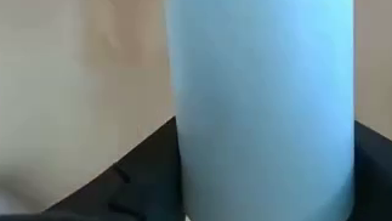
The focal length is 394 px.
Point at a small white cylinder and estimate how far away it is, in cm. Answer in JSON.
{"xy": [259, 101], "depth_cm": 7.1}
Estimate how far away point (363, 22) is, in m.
0.149
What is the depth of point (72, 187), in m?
0.155
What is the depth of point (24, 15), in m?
0.148
